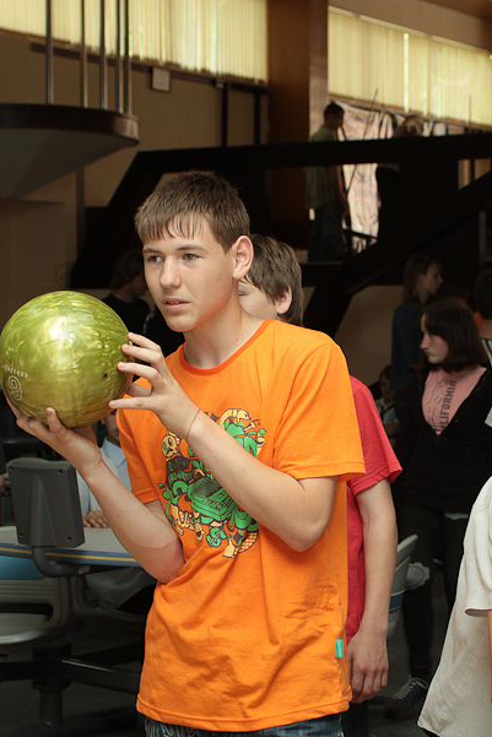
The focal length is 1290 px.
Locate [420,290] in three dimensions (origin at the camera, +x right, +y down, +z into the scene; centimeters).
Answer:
(99, -45, 731)

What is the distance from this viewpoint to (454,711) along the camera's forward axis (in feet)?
6.57

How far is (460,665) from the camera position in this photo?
6.57 feet

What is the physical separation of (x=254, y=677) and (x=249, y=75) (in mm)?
13182

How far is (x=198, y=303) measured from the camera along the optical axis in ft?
5.74

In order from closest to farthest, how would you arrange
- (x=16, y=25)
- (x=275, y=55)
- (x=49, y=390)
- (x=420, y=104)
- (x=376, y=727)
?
(x=49, y=390)
(x=376, y=727)
(x=16, y=25)
(x=275, y=55)
(x=420, y=104)

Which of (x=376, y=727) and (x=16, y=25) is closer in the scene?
(x=376, y=727)

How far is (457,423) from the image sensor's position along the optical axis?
4668mm

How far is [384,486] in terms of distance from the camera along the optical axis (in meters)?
2.46

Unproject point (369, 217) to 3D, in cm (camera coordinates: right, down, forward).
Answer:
(138, -168, 1432)

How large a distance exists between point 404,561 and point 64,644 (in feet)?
3.91

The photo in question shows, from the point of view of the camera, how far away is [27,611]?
448cm

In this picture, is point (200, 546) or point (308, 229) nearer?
point (200, 546)

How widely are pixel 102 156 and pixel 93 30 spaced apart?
2.01 meters

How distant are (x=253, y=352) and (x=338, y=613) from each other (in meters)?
0.40

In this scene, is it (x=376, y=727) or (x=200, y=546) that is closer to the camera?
(x=200, y=546)

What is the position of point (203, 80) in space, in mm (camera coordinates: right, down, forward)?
(-453, -3068, 13817)

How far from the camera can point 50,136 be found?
34.6 ft

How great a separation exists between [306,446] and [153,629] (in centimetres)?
36

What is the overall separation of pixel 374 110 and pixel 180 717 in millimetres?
14773

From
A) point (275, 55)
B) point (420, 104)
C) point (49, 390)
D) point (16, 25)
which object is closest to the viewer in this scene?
point (49, 390)

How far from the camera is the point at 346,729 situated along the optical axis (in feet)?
7.94

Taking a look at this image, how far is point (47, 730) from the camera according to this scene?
4.37m
